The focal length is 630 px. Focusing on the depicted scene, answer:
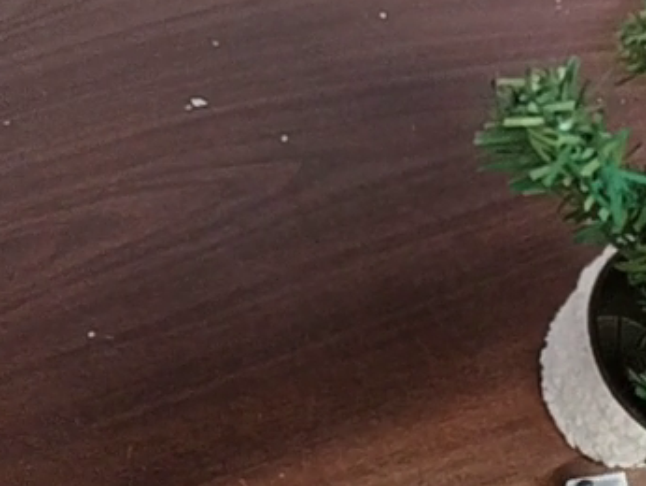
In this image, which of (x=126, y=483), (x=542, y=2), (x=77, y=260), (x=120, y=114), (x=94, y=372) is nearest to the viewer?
(x=126, y=483)

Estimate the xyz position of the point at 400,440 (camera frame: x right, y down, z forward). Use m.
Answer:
(0.032, 0.087, 0.266)

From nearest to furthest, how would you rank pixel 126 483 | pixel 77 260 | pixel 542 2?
pixel 126 483 < pixel 77 260 < pixel 542 2

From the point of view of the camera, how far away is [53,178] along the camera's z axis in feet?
1.032

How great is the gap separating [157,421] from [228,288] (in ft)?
0.231

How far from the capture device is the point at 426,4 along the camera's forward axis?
1.328ft

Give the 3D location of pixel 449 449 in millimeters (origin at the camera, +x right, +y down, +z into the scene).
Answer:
(54, 92, 265)

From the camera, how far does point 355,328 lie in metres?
0.290

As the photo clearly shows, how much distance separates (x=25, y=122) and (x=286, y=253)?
172 mm

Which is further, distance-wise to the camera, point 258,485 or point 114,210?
point 114,210

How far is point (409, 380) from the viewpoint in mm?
280

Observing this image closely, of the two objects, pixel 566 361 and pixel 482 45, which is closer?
pixel 566 361

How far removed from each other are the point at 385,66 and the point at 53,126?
0.655ft

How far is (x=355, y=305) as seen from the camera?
29.5 centimetres

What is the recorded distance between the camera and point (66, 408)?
0.260m

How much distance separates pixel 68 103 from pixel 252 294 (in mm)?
161

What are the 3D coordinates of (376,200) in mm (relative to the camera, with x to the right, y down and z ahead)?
(28, -22, 324)

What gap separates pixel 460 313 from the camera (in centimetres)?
29.8

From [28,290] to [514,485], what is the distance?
0.244 meters

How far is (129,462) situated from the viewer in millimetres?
252

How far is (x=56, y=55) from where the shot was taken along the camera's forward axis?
1.165ft

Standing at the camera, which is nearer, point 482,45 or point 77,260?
point 77,260

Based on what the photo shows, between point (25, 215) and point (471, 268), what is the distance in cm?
23.1
